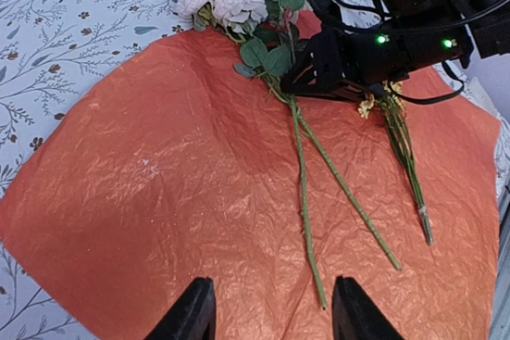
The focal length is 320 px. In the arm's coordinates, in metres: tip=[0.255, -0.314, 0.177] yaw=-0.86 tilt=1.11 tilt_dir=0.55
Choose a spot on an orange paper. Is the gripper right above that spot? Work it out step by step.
Orange paper: pixel (166, 173)
Spot straight below the gripper: (212, 315)
Offset right in the image ≈ -0.052 m
Offset up in the image ≈ 0.116 m
Image right, in the arm's axes = (cos(yaw), sin(yaw)) = (cos(-0.86), sin(-0.86)) = (0.652, -0.758)
Image up, in the arm's axes = (-sin(yaw), cos(yaw)) = (0.758, 0.652)
Move = offset right · image right + offset up · image up = -0.052 · (0.652, -0.758) + 0.116 · (0.758, 0.652) = (0.054, 0.115) m
Target = tip + move = (0.255, -0.314) + (0.054, 0.115) = (0.309, -0.199) m
Distance to move = √(0.054² + 0.115²) = 0.127 m
Lined up (within 0.02 m)? 0.127 ≥ 0.02, so no
